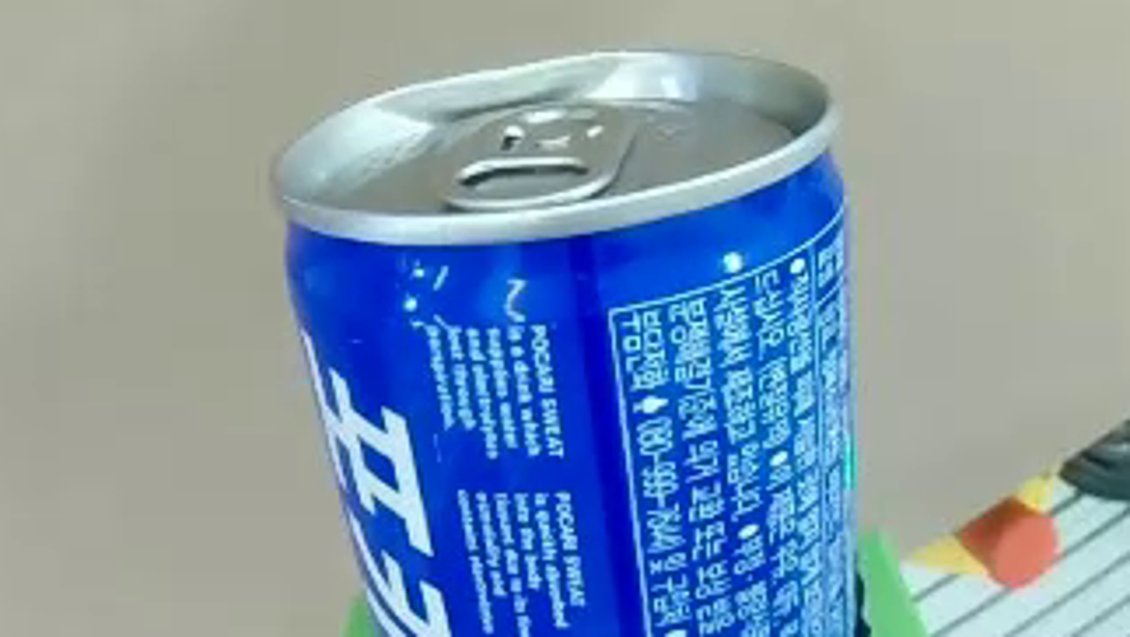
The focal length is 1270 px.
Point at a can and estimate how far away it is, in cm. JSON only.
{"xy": [575, 264], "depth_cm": 9.9}
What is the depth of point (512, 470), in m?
0.104
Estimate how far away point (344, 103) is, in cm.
37.3
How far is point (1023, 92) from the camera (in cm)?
42.9
